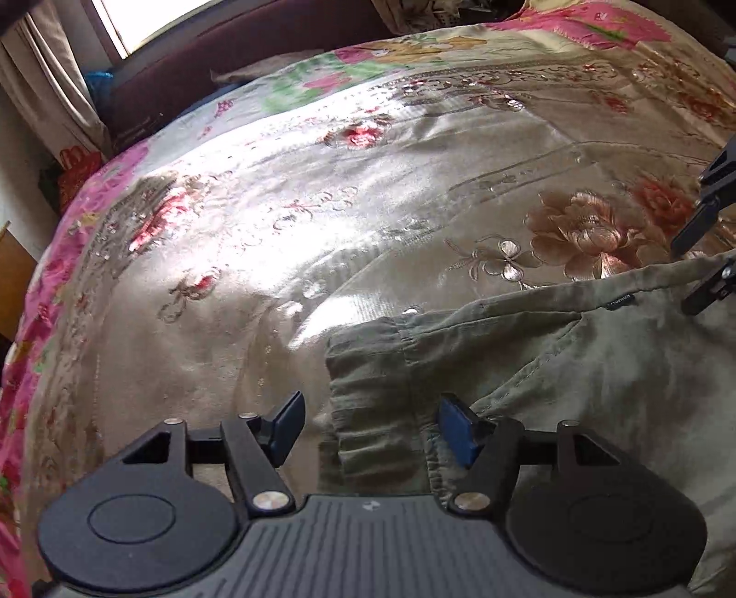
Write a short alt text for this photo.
Green-grey trousers lie on a shiny floral bedspread in front of a gripper.

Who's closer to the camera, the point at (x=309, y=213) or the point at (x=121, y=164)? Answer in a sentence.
The point at (x=309, y=213) is nearer.

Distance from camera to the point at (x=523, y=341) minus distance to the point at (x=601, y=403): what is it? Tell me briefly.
Approximately 0.032 m.

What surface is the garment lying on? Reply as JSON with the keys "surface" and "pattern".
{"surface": "bed with a shiny cover", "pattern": "floral"}

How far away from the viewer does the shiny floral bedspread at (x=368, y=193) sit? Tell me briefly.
0.297 m or so.

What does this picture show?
It shows a wrist or hand-held gripper camera's view of a greyish-green garment with a gathered waistband spread on a bed with a glossy flowered cover, with light coming from a window behind.

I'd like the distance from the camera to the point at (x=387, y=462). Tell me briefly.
Close to 0.142 m.

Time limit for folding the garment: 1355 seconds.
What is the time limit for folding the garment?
The time limit for folding the garment is 1355 seconds.

